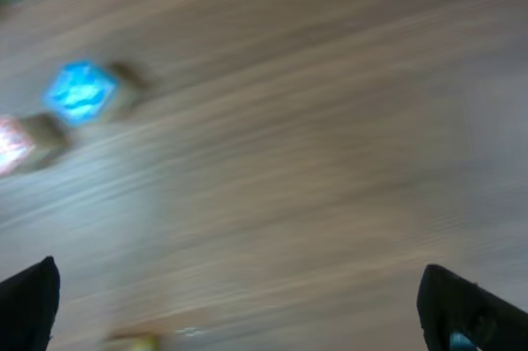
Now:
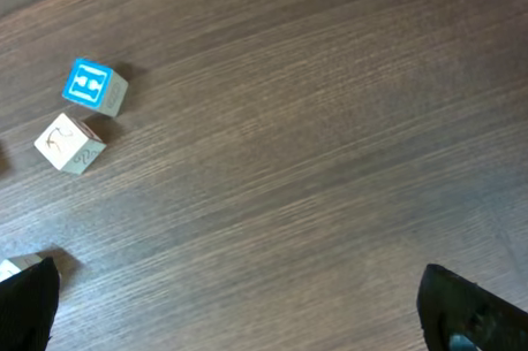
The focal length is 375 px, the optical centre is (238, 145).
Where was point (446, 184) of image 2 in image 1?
out of view
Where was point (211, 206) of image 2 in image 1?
[303, 21]
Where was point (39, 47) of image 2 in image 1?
out of view
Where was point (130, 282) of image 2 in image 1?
[207, 102]
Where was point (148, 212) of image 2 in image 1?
[229, 25]
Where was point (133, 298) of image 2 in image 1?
[209, 119]
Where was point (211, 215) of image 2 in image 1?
[303, 31]
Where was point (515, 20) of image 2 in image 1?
out of view
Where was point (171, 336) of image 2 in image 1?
[250, 159]
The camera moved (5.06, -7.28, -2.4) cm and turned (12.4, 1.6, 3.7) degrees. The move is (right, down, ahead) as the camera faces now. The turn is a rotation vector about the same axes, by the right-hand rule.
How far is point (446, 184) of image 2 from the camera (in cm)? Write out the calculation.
Match in image 1: out of view, so can't triangulate
Depth by eye ≈ 25.9 cm
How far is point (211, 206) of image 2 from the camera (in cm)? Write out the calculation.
Match in image 1: (303, 21)
Lens distortion: small
With the camera's turn undone = (303, 21) rotated by (-12.4, -1.6, -3.7) degrees = (284, 103)
Shift in y = 103 − 206 = -103 px
Pixels from centre = 103 − 145 = -42 px
Depth = (focal length × move down − pixels from centre × move ahead) / shift = (375 × (-7.28) − (-42) × (-2.4)) / (-103) = (-2730 − 100.8) / (-103) = -2830.8 / (-103) = 27.5 cm
